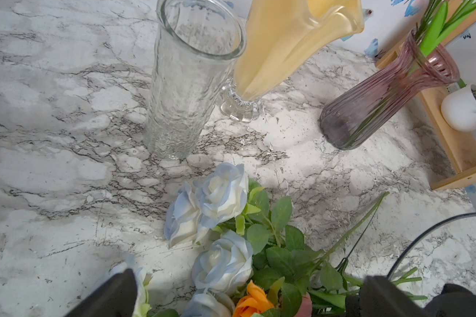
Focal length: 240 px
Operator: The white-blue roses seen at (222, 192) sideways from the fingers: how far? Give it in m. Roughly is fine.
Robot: 0.03 m to the left
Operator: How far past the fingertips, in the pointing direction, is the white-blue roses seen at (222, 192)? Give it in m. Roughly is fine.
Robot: 0.15 m
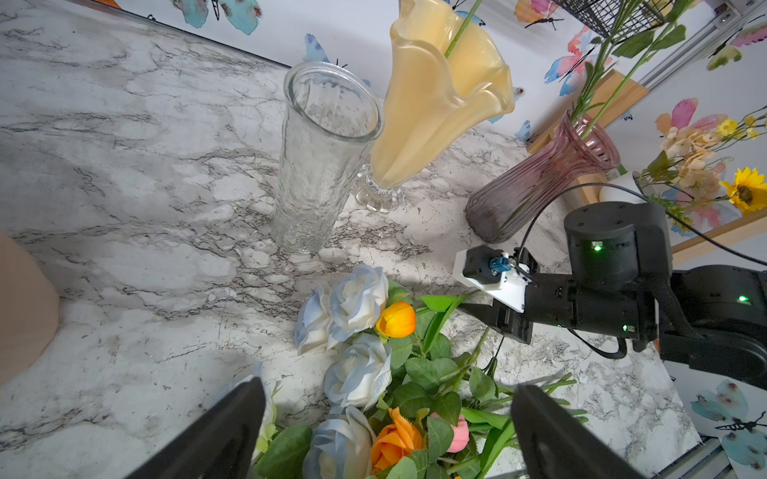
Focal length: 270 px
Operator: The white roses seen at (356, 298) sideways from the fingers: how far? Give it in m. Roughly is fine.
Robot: 0.03 m to the left
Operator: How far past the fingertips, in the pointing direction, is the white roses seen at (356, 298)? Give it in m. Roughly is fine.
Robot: 0.14 m
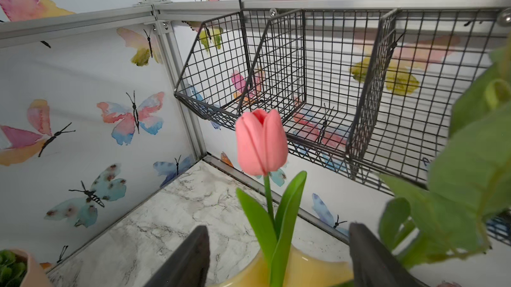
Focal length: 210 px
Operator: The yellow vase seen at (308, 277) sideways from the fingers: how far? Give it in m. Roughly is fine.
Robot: 0.03 m to the right
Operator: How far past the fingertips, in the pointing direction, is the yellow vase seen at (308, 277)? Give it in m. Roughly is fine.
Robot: 0.04 m
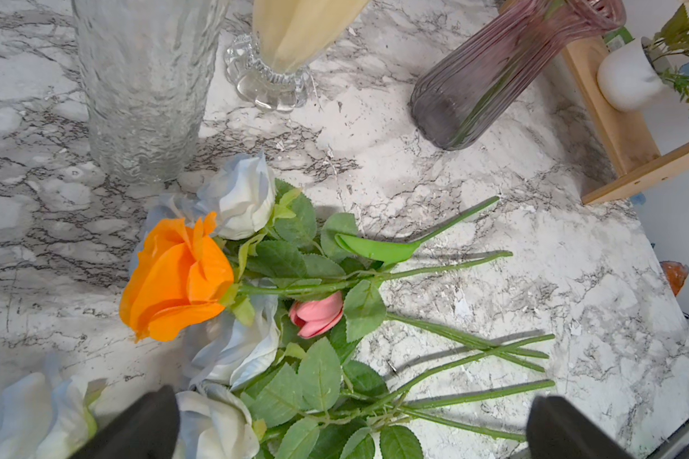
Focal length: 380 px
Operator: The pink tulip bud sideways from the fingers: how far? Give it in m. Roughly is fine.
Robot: 0.02 m to the left
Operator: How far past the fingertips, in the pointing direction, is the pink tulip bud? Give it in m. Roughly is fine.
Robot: 0.13 m
